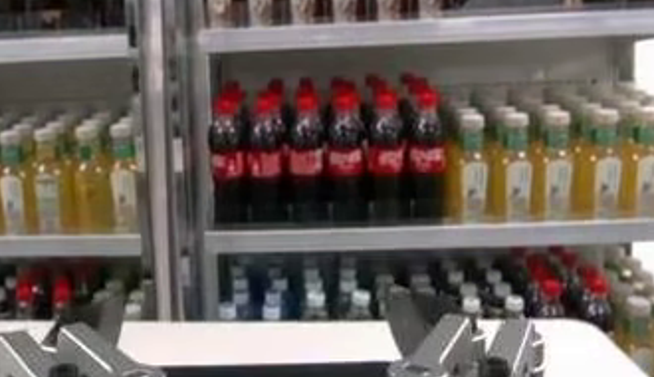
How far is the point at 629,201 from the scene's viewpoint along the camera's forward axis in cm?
119.3

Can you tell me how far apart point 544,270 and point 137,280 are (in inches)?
31.11

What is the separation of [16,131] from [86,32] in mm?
226

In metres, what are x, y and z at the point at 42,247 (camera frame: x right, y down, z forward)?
(-0.517, 0.107, 1.143)

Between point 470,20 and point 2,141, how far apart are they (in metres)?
0.850

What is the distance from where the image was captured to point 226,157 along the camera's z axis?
1.141 meters

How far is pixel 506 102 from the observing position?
1305 millimetres

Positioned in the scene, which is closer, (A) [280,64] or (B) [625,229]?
(B) [625,229]

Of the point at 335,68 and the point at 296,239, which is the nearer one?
the point at 296,239

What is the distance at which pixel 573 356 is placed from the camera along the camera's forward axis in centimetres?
60.0

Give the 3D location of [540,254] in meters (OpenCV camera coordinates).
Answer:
(0.408, 0.127, 1.347)

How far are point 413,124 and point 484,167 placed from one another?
0.468 ft

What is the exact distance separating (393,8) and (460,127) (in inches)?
9.28

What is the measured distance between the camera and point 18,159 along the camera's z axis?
115.0 cm

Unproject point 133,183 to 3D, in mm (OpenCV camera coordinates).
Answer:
(-350, -9, 1155)

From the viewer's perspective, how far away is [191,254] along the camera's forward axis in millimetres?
1137

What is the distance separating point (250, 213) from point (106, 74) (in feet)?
1.672

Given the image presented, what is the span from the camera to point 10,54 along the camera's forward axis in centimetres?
108.3

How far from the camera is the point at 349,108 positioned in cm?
116.3

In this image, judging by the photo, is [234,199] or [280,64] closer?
[234,199]

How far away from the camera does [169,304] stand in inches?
42.34
